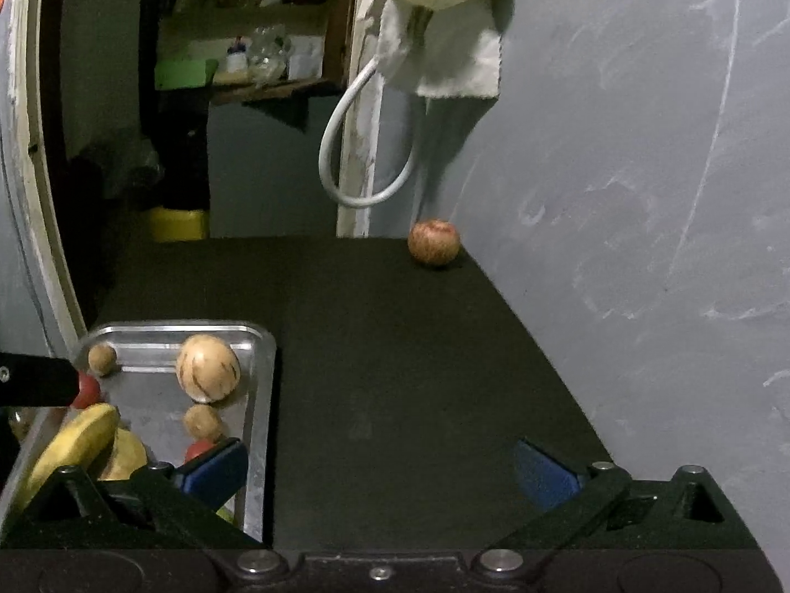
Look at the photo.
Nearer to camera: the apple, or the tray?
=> tray
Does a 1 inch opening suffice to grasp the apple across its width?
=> nope
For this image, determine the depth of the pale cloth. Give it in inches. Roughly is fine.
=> 18
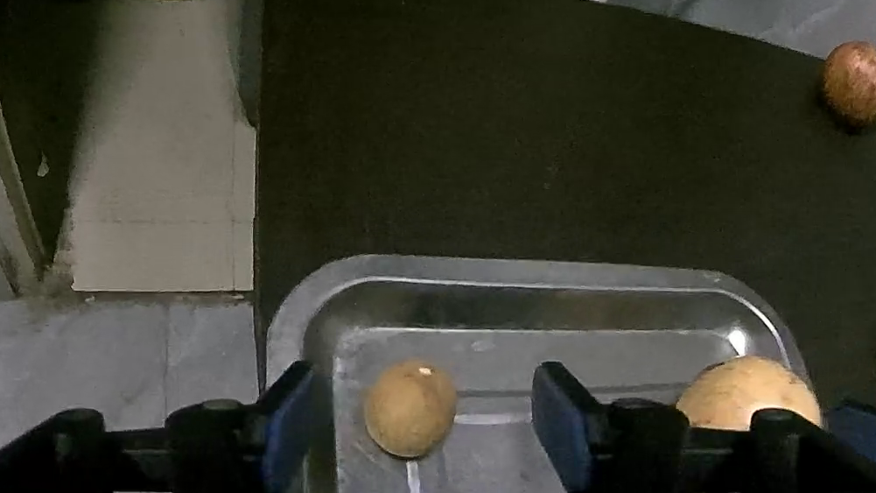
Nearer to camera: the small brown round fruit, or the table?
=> small brown round fruit
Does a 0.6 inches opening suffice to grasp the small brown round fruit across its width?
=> nope
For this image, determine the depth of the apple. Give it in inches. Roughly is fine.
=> 15
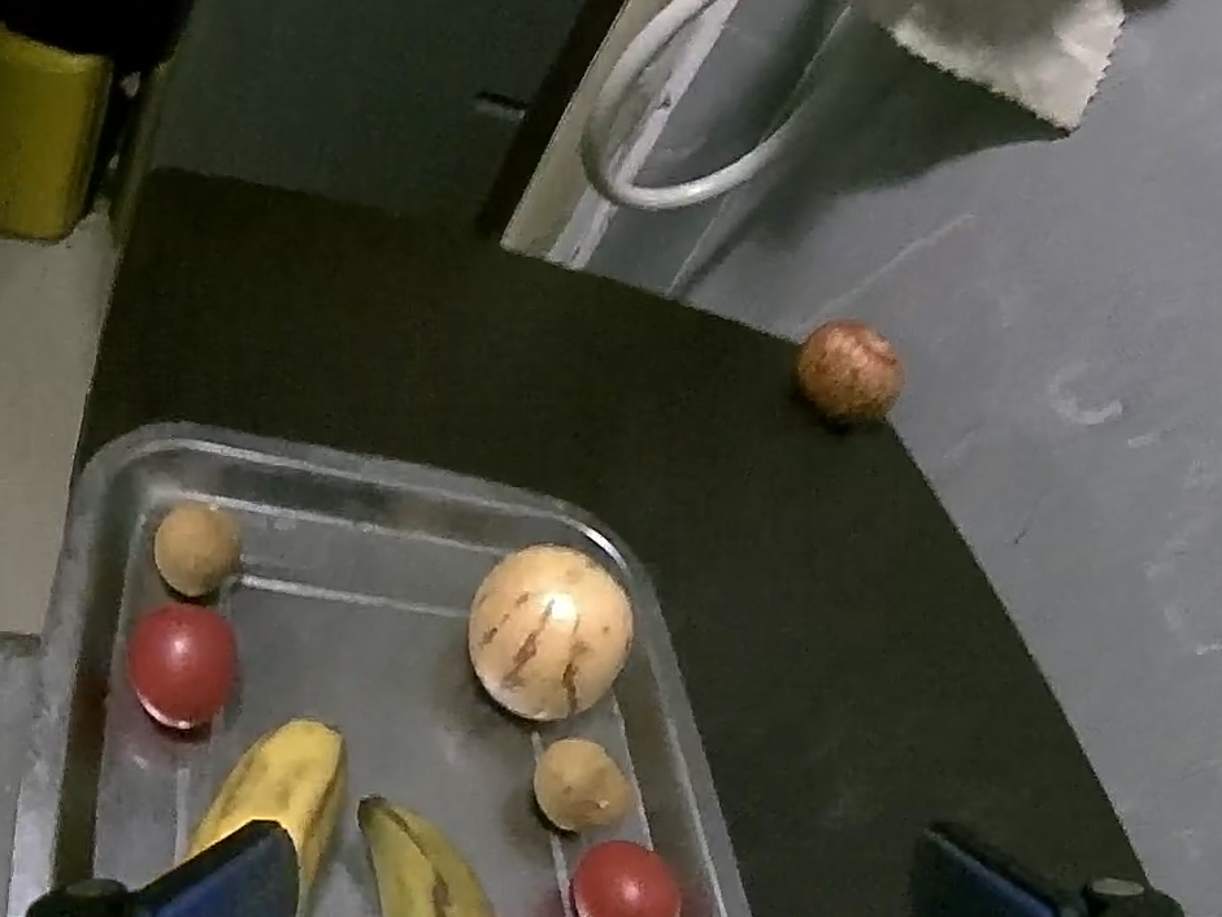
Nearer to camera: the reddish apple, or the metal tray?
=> metal tray
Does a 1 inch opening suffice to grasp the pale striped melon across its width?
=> nope
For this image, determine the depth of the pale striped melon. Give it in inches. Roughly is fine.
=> 11
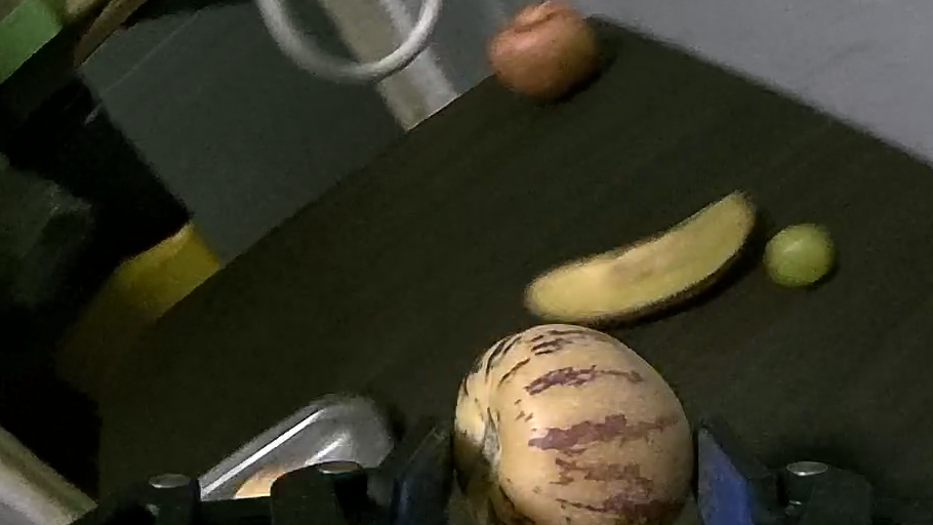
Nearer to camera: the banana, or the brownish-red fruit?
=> banana
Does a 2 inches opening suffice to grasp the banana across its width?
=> yep
